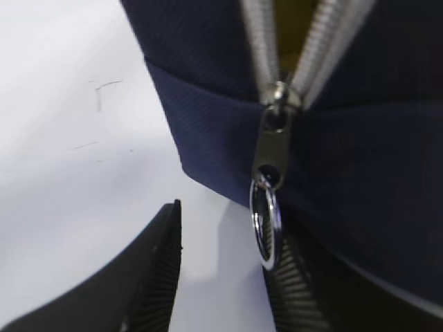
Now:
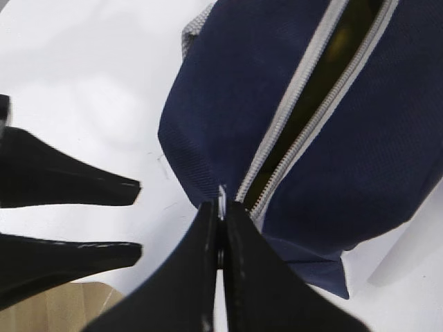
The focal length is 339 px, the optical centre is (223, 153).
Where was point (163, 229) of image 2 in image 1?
[58, 177]
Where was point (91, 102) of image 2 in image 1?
[46, 29]
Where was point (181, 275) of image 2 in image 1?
on the gripper
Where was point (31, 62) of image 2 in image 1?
out of view
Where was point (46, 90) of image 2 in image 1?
[4, 19]
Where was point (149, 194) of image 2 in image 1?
[62, 127]
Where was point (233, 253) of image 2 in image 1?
on the gripper
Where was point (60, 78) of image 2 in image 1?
[25, 10]
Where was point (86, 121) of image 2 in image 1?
[28, 46]
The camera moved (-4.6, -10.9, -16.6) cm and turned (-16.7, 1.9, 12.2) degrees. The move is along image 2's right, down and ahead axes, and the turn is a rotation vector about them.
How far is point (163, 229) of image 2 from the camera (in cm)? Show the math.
Match in image 1: (58, 177)
Lens distortion: small
Without the rotation = (58, 177) rotated by (16.7, -1.9, -12.2) degrees = (41, 114)
Shift in x = 41 - 163 = -122 px
Pixels from centre = 41 - 223 = -182 px
Depth = (focal length * move right - pixels from centre * move ahead) / shift = (339 * (-4.6) - (-182) * (-16.6)) / (-122) = (-1559.4 - 3021.2) / (-122) = -4580.6 / (-122) = 37.5 cm
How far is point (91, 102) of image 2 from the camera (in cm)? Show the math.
Match in image 1: (46, 29)
Lens distortion: small
Without the rotation = (46, 29) rotated by (16.7, -1.9, -12.2) degrees = (-35, -51)
Shift in y = -51 - 102 = -153 px
Pixels from centre = -51 - 153 = -204 px
Depth = (focal length * move down - pixels from centre * move ahead) / shift = (339 * (-10.9) - (-204) * (-16.6)) / (-153) = (-3695.1 - 3386.4) / (-153) = -7081.5 / (-153) = 46.3 cm
